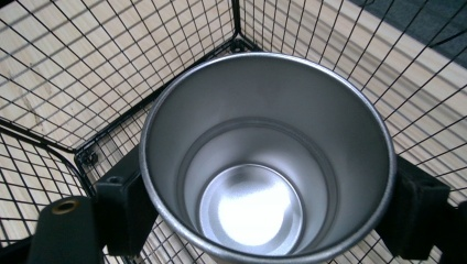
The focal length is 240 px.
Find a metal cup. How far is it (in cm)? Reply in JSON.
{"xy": [268, 162], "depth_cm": 11.6}
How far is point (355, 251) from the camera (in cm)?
17.3
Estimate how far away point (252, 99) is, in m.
0.099
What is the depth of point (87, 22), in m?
0.293
